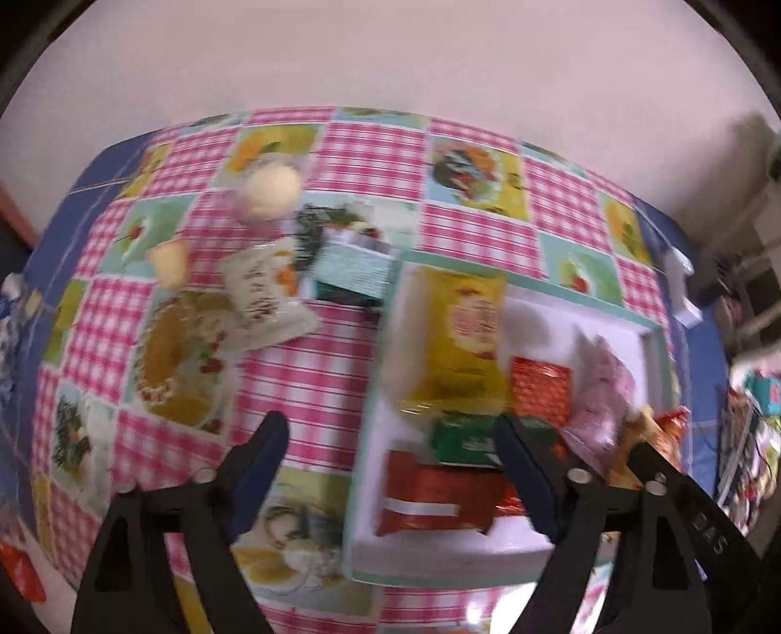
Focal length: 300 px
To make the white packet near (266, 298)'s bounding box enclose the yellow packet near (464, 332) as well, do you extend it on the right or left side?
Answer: right
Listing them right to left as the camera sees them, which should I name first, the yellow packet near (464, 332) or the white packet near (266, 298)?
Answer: the yellow packet
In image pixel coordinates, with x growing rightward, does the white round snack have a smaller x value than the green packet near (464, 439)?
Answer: yes
